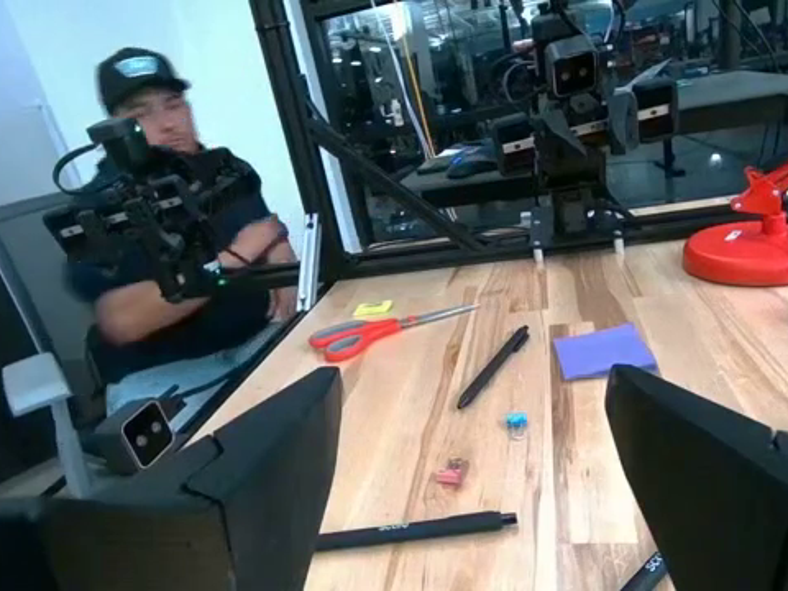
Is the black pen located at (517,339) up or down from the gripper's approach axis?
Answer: In gripper coordinates, the vertical direction toward the black pen located at (517,339) is down.
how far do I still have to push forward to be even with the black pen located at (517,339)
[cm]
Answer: The black pen located at (517,339) is 37.8 cm ahead.
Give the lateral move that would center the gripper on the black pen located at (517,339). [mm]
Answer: That's 71 mm right.
